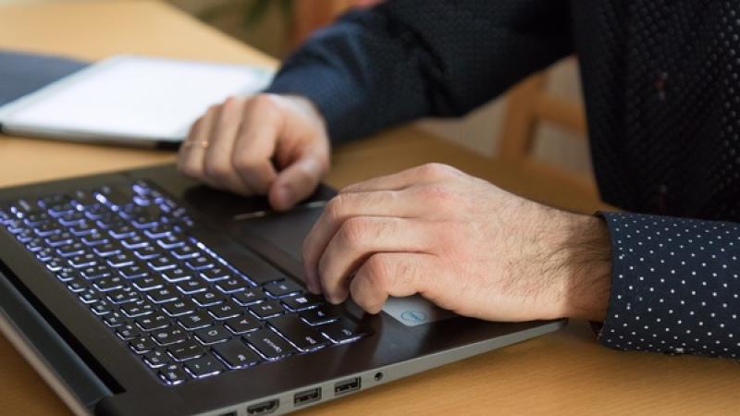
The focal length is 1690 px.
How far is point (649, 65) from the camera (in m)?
1.280
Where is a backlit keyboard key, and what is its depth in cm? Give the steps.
Position in the image: (269, 344)
Opposite edges: (245, 335), (292, 352)
Span in pixels = √((292 - 245)² + (352 - 335)²) = 50 px
Physical span ≈ 2.9 cm
Depth = focal length · physical span / span in pixels = 1690 · 2.9 / 50 = 98.0 cm
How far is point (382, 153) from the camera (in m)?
1.386
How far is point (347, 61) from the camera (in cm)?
143.0
